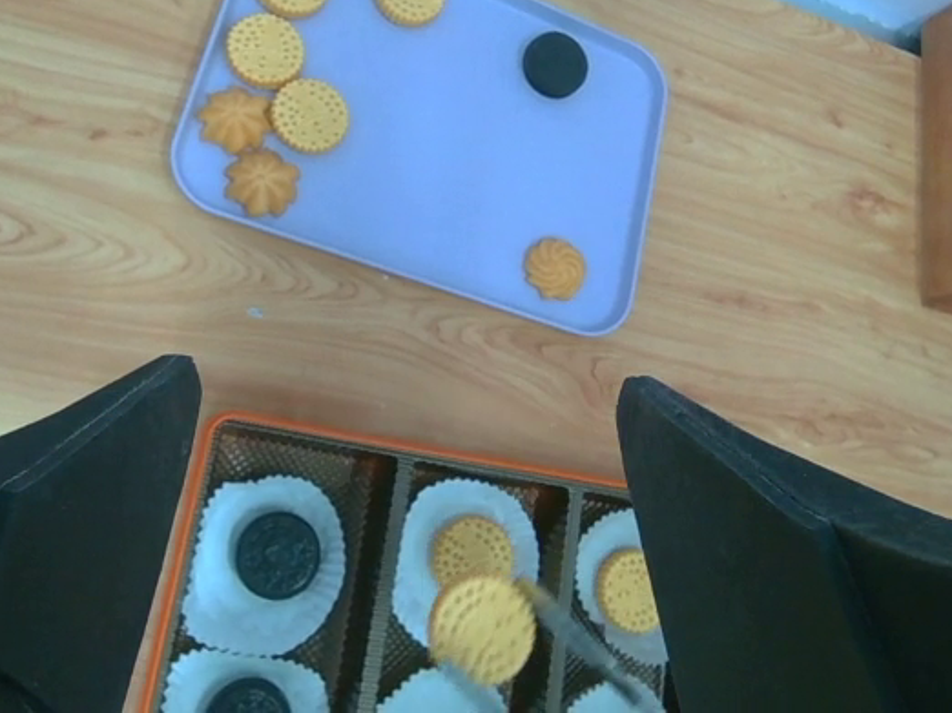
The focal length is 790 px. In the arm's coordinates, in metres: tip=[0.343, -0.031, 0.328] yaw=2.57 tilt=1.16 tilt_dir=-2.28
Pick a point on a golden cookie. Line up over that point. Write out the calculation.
Golden cookie: pixel (482, 626)
Where the gripper would land: (241, 454)
Gap right in the picture ~ 0.087 m
Gap up in the picture ~ -0.070 m
Picture right, in the arm's axes = (cos(yaw), sin(yaw)) = (cos(2.57), sin(2.57)) = (-0.841, 0.541)
Picture up, in the arm's axes = (-sin(yaw), cos(yaw)) = (-0.541, -0.841)
Move = gap right * picture right + gap up * picture up = 0.087 * (-0.841, 0.541) + (-0.070) * (-0.541, -0.841) = (-0.035, 0.106) m
New position = tip + move = (0.343, -0.031) + (-0.035, 0.106) = (0.308, 0.075) m
Distance to move = sqrt((-0.035)**2 + 0.106**2) = 0.112 m
Lined up already (within 0.02 m)? 0.112 >= 0.02, so no
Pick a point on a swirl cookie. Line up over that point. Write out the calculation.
Swirl cookie: pixel (551, 261)
Where the gripper would land: (241, 454)
Gap right in the picture ~ 0.189 m
Gap up in the picture ~ 0.128 m
Picture right, in the arm's axes = (cos(yaw), sin(yaw)) = (cos(2.57), sin(2.57)) = (-0.841, 0.541)
Picture up, in the arm's axes = (-sin(yaw), cos(yaw)) = (-0.541, -0.841)
Move = gap right * picture right + gap up * picture up = 0.189 * (-0.841, 0.541) + 0.128 * (-0.541, -0.841) = (-0.228, -0.005) m
New position = tip + move = (0.343, -0.031) + (-0.228, -0.005) = (0.115, -0.036) m
Distance to move = sqrt((-0.228)**2 + (-0.005)**2) = 0.228 m
Lined up already (within 0.02 m)? 0.228 >= 0.02, so no
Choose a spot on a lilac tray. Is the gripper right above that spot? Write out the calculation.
Lilac tray: pixel (476, 166)
Where the gripper would land: (241, 454)
Gap right in the picture ~ 0.139 m
Gap up in the picture ~ 0.189 m
Picture right, in the arm's axes = (cos(yaw), sin(yaw)) = (cos(2.57), sin(2.57)) = (-0.841, 0.541)
Picture up, in the arm's axes = (-sin(yaw), cos(yaw)) = (-0.541, -0.841)
Move = gap right * picture right + gap up * picture up = 0.139 * (-0.841, 0.541) + 0.189 * (-0.541, -0.841) = (-0.219, -0.084) m
New position = tip + move = (0.343, -0.031) + (-0.219, -0.084) = (0.124, -0.115) m
Distance to move = sqrt((-0.219)**2 + (-0.084)**2) = 0.235 m
Lined up (within 0.02 m)? 0.235 >= 0.02, so no
